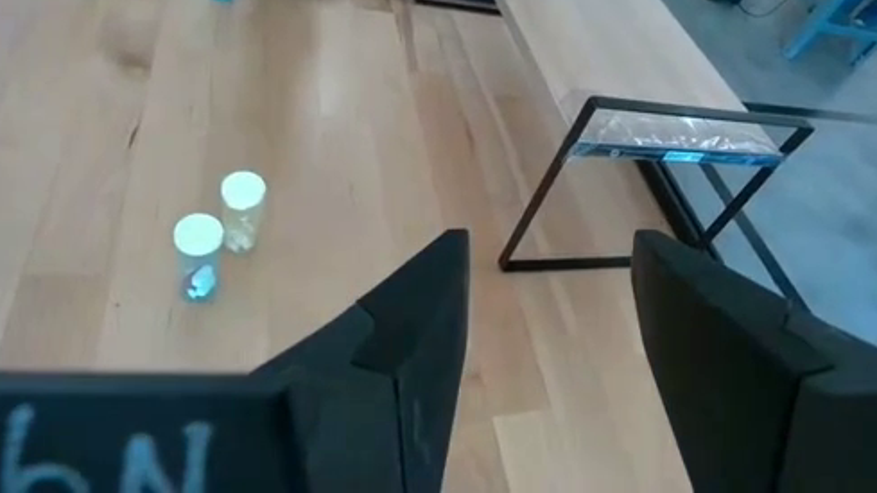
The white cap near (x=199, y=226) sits 30.1 cm from the gripper's fingertips.
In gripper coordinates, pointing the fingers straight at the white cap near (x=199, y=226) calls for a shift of 18.5 cm left and 10.1 cm down.
